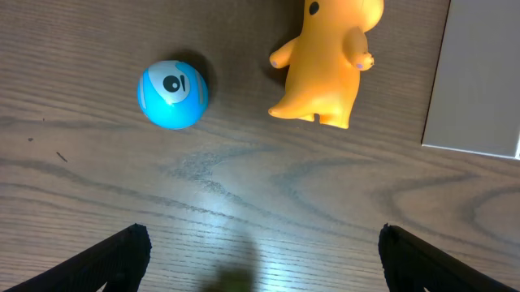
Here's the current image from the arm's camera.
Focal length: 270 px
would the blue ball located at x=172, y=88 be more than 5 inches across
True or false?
false
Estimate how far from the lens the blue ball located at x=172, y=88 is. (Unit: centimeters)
20.4 centimeters
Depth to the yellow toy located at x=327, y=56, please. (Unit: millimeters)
205 millimeters
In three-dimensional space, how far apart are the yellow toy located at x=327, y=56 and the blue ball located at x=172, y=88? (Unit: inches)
4.8 inches
